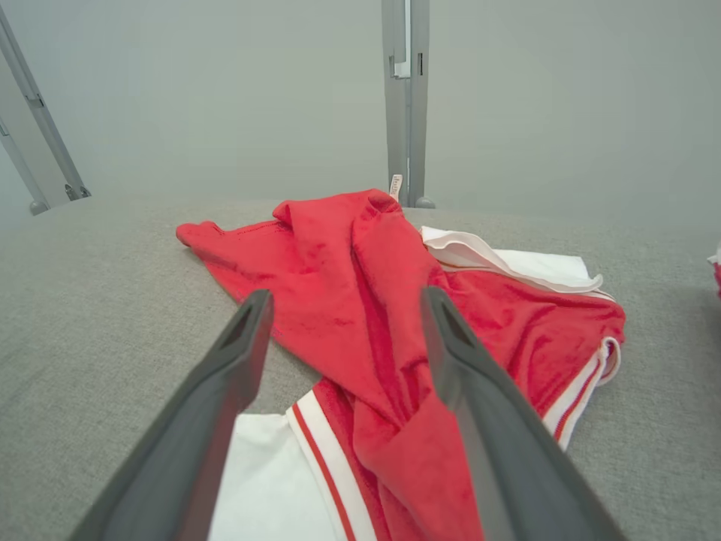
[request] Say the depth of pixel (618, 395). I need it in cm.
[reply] Approx. 21.4 centimetres.
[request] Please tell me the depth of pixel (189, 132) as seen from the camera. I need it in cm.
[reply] Approx. 77.6 centimetres.
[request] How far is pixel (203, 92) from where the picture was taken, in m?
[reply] Approx. 0.718 metres.
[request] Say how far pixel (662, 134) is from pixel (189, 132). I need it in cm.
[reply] Approx. 83.7 centimetres.
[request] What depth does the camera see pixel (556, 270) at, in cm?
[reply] Approx. 30.9 centimetres.
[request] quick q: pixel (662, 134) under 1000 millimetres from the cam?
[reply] Yes.
